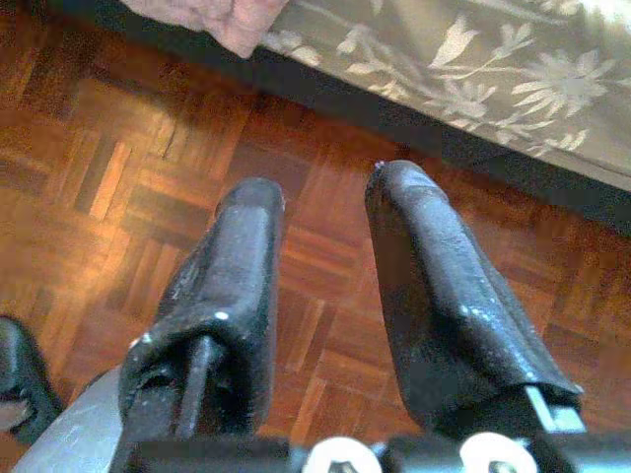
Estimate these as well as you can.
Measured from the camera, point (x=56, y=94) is 64.7 centimetres away.
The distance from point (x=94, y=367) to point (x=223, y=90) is 52.2 centimetres.
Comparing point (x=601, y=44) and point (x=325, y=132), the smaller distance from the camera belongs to point (x=601, y=44).
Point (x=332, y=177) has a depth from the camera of 71.4 centimetres.
